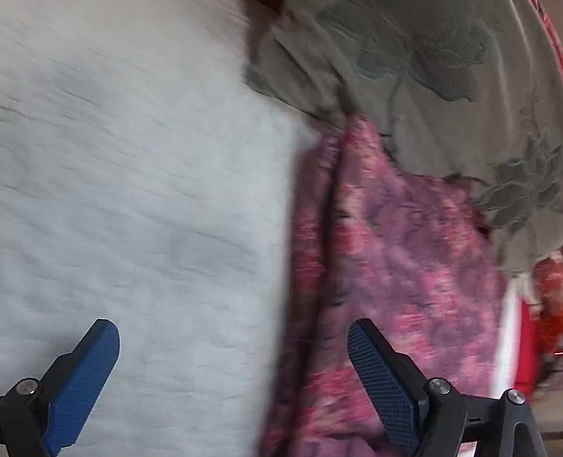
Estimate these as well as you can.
Q: If I'm looking through this camera, how far away is the point at (328, 72)?
A: 210 millimeters from the camera.
Q: Is the point at (340, 432) further away from the camera than the point at (355, 80)? Reply YES or NO.
A: NO.
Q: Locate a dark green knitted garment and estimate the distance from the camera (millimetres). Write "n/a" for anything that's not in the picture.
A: n/a
Q: checking depth order, the grey flowered pillow at (422, 50) or the point at (63, 392) nearer the camera? Write "n/a" for anything that's not in the picture.
A: The closer one is the point at (63, 392).
